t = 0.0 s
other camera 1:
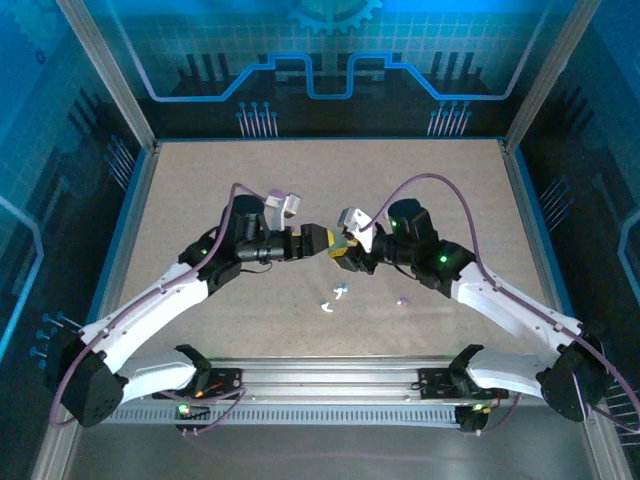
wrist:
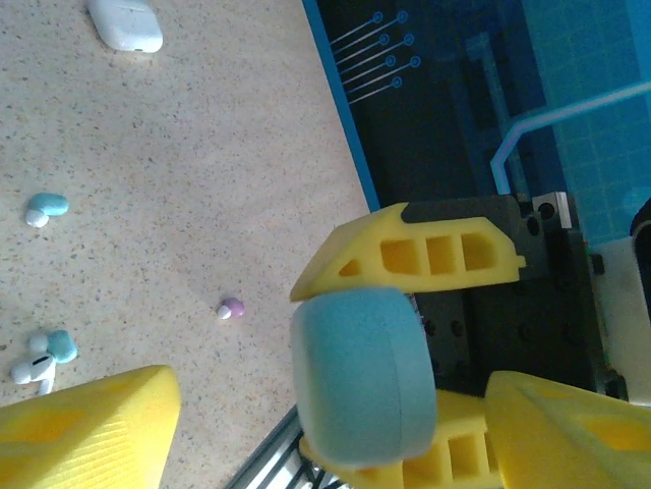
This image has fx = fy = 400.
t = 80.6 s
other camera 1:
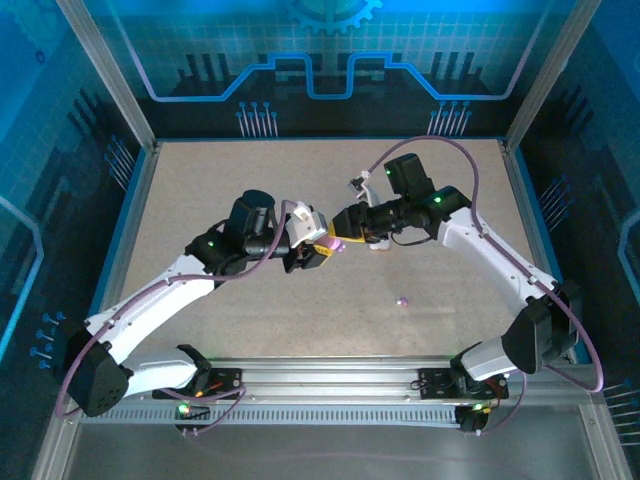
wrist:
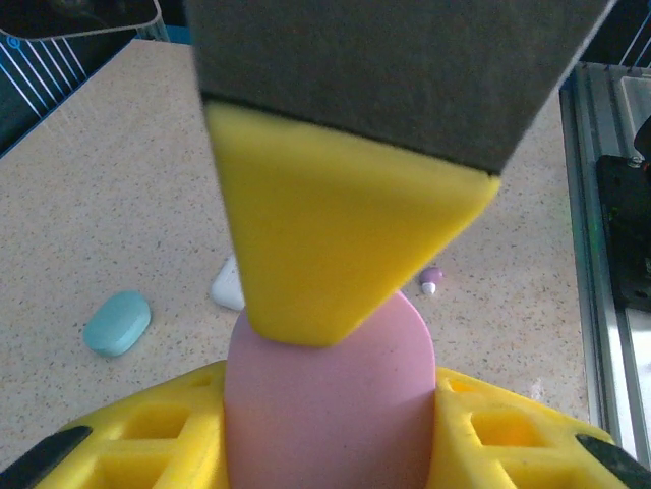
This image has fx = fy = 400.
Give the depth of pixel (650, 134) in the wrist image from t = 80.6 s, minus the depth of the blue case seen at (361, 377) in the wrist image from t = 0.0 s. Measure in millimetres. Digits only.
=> 247
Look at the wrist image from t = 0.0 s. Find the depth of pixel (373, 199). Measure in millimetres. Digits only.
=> 729
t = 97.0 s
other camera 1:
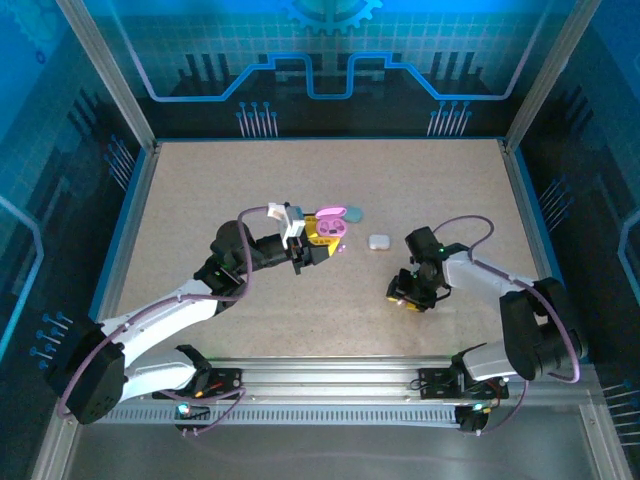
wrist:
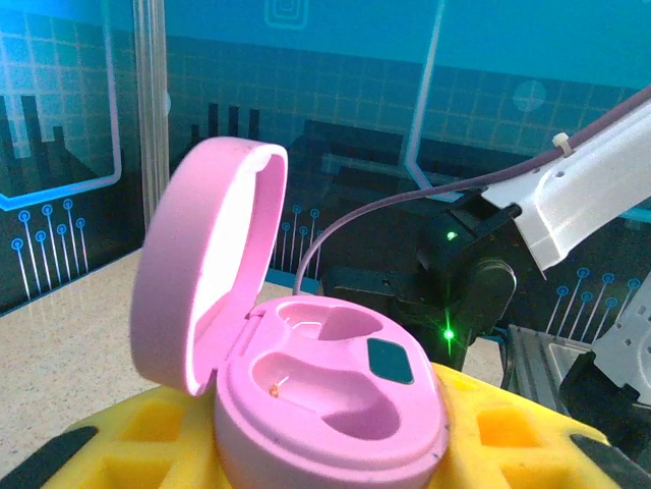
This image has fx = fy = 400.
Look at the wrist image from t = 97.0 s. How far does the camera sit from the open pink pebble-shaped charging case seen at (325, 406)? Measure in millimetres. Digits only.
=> 65
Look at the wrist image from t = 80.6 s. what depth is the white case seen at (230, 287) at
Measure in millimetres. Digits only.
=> 364
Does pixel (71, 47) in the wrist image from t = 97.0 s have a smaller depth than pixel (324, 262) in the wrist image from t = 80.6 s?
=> Nope
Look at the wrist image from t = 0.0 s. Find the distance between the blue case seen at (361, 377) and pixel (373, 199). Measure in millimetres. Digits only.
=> 665
